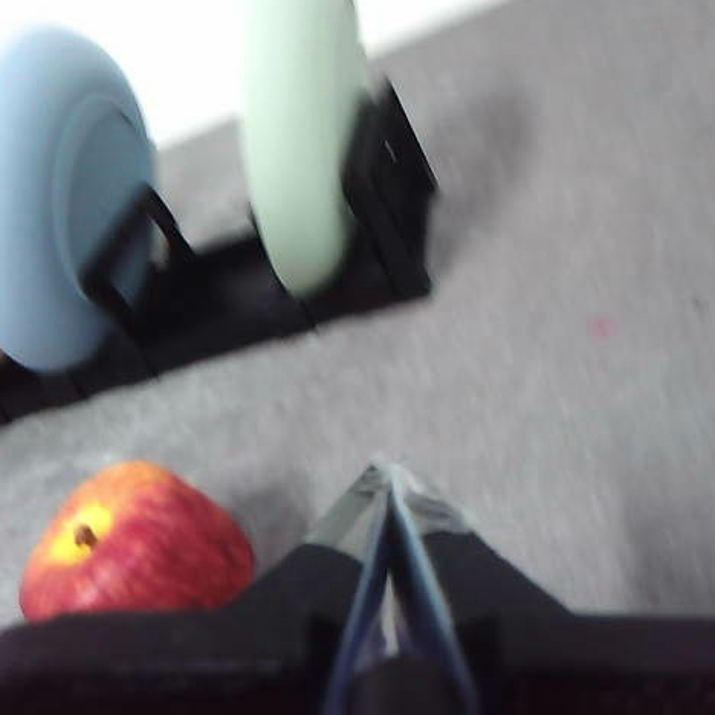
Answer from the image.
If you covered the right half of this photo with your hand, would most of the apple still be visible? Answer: yes
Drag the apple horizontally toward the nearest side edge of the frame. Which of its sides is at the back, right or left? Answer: right
